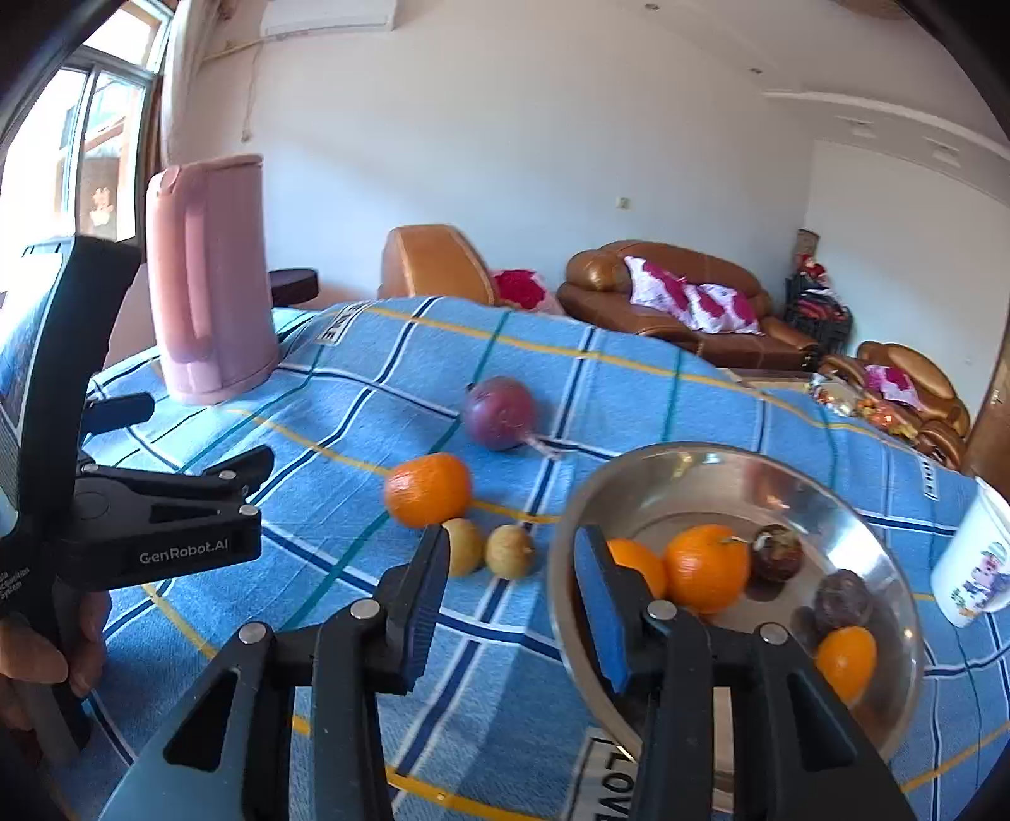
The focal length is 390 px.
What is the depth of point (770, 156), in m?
2.35
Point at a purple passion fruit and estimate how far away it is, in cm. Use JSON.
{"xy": [500, 412], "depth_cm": 25.3}
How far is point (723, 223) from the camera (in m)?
2.62
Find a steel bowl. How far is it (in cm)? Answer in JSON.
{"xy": [695, 480], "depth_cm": 23.6}
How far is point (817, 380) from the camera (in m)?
1.32
